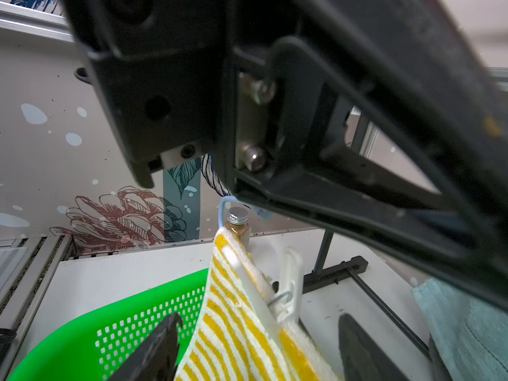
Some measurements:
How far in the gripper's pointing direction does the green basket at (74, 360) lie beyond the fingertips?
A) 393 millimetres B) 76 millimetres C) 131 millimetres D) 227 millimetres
B) 76 millimetres
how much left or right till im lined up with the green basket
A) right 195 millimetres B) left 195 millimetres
B) left 195 millimetres
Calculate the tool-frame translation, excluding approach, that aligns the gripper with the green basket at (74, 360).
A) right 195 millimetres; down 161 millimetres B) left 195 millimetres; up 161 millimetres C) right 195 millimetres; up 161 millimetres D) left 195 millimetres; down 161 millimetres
D) left 195 millimetres; down 161 millimetres
